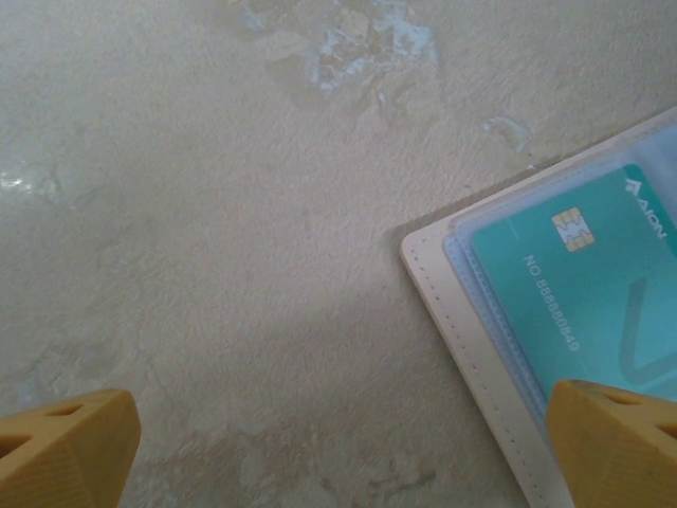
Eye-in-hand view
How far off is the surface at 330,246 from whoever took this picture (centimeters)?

It's roughly 12.3cm from the lens.

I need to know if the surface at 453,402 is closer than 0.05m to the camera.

No.

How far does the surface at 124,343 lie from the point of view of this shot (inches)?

Roughly 4.8in from the viewpoint.

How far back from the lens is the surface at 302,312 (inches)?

It's 4.8in away.

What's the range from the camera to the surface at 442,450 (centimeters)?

It's 11.4cm away.

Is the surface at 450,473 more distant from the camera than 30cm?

No.

